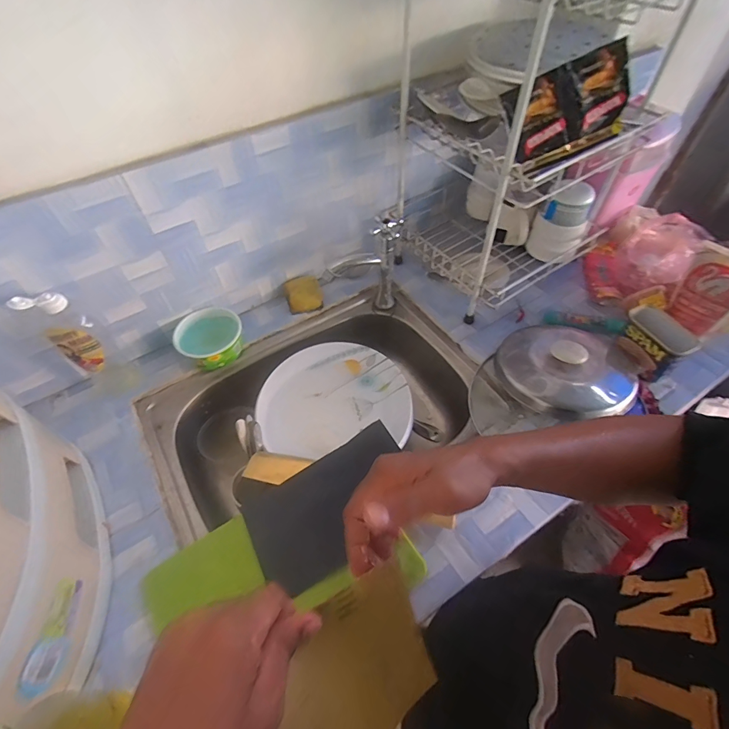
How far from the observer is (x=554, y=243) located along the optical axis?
2.451 feet

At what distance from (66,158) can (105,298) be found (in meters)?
0.20

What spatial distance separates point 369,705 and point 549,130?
683mm

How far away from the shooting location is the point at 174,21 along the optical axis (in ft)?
1.51

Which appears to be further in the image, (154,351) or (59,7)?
(154,351)

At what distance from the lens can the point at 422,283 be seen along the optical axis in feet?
2.69

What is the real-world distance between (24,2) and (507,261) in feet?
2.49

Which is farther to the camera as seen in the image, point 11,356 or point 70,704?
point 11,356

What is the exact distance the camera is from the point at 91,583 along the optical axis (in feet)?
1.53

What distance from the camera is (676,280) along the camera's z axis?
0.69 meters

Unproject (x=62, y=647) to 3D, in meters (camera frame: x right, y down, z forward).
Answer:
(-0.310, 0.290, 0.409)

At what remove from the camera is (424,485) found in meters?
0.29

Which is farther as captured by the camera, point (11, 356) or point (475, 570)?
point (11, 356)

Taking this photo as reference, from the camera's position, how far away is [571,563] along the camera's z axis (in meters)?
1.17

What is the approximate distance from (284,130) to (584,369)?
57.8 centimetres

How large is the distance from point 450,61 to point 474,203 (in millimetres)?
279

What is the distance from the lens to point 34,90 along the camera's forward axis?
452 millimetres

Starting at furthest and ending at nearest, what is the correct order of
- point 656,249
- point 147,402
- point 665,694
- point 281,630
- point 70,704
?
point 656,249
point 147,402
point 70,704
point 281,630
point 665,694

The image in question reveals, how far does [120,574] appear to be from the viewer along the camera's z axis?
51.5cm

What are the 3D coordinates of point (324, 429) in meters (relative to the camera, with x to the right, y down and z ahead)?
(-0.064, 0.103, 0.635)

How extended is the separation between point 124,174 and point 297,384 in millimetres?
381

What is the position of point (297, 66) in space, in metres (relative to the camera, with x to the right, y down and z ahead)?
(-0.092, -0.412, 0.551)

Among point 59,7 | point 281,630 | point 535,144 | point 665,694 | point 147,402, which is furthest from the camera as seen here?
point 147,402
